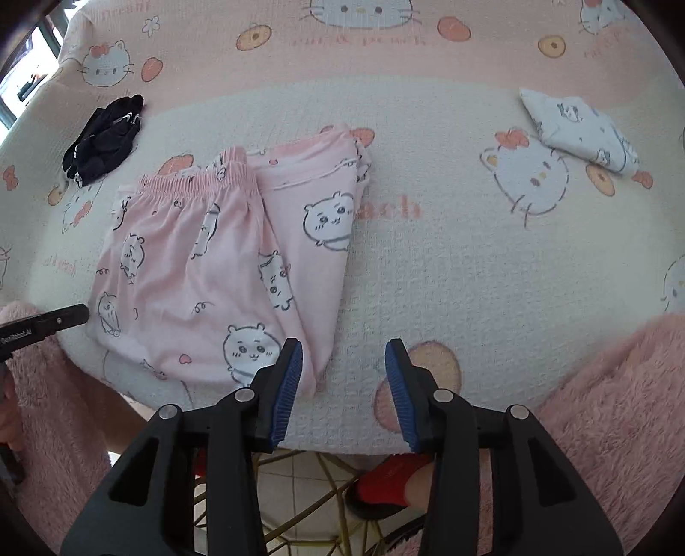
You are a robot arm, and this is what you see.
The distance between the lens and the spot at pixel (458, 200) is 9.9 in.
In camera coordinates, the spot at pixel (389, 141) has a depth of 11.2 in.
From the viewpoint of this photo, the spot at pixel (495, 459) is 2.3 in away.
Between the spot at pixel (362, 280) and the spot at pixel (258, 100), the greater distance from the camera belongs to the spot at pixel (258, 100).
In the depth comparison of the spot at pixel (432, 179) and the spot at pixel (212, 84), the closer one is the spot at pixel (432, 179).
